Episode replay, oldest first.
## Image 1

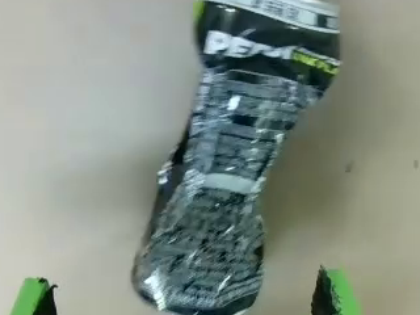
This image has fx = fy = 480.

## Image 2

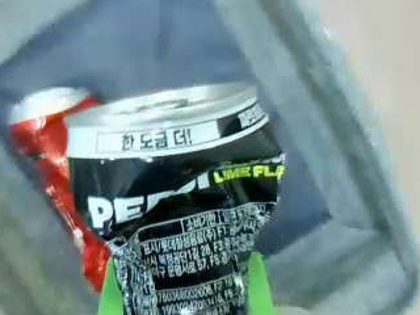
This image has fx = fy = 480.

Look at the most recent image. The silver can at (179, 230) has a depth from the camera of 11.0 centimetres.
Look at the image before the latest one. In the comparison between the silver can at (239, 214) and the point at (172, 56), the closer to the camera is the silver can at (239, 214).
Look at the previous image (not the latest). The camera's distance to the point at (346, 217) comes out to 22.6 centimetres.
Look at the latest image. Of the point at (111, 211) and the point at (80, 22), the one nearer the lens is the point at (111, 211).
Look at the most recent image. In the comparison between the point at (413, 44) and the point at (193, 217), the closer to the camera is the point at (193, 217).
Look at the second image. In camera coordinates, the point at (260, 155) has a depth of 11.2 centimetres.
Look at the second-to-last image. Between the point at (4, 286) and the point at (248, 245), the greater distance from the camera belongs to the point at (4, 286).
